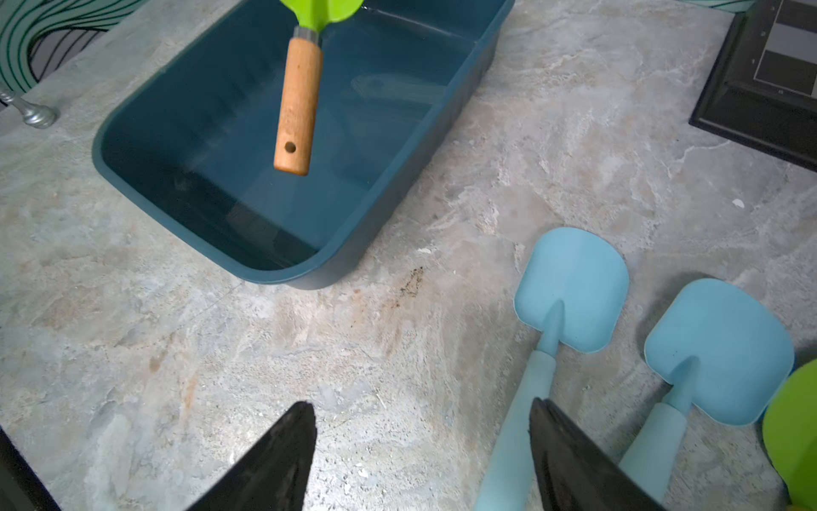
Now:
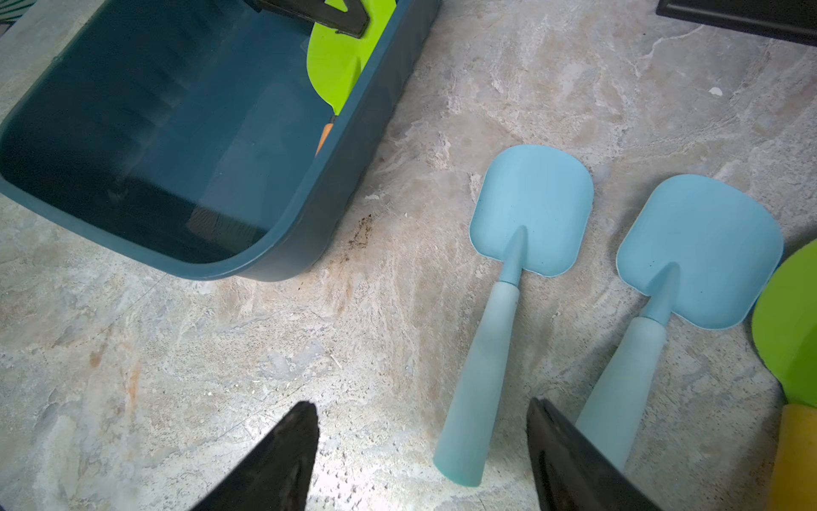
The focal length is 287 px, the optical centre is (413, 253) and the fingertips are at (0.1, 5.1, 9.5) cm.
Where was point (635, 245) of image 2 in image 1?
[662, 334]
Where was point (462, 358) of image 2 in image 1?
[498, 416]
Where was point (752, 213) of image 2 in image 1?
[767, 324]
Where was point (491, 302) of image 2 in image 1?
[530, 368]
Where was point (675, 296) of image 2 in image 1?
[695, 388]
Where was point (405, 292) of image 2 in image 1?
[449, 345]
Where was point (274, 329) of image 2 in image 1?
[326, 362]
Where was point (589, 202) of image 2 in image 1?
[624, 289]
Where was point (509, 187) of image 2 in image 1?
[551, 263]
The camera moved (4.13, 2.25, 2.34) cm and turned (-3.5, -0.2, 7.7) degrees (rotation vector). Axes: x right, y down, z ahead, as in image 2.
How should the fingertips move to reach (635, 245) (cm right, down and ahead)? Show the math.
Match in image 1: (662, 334)
Lens distortion: small, but non-square pixels can throw off triangulation
Depth by eye ≈ 18.2 cm
Right of the camera = (x − centre x) × depth ÷ focal length = (635 − 413) × 18.2 ÷ 287 = 14.1 cm
Down from the camera = (y − centre y) × depth ÷ focal length = (245 − 253) × 18.2 ÷ 287 = -0.5 cm
From the fingertips = (right, down, depth) − fingertips = (14.1, -0.5, 18.2) − (0.1, 5.1, 9.5) = (14.0, -5.6, 8.7) cm
If I closed now, would that point be between the fingertips? no
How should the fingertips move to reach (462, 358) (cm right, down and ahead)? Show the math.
Match in image 1: (498, 416)
Lens distortion: small
Without the rotation = (498, 416) rotated by (3.5, 0.2, -7.7) degrees = (516, 381)
Shift in x = 516 − 462 = 54 px
Pixels from centre = 516 − 413 = 103 px
Depth = (focal length × move right − pixels from centre × move ahead) ÷ shift = (287 × 4.13 − 103 × 2.34) ÷ 54 = (1185.31 − 241.02) ÷ 54 = 944.29 ÷ 54 = 17.5 cm
Right of the camera ≈ 3.0 cm
Down from the camera ≈ 6.0 cm
From the fingertips = (right, down, depth) − fingertips = (3.0, 6.0, 17.5) − (0.1, 5.1, 9.5) = (2.9, 0.9, 8.0) cm
If I closed now, would that point be between the fingertips? no
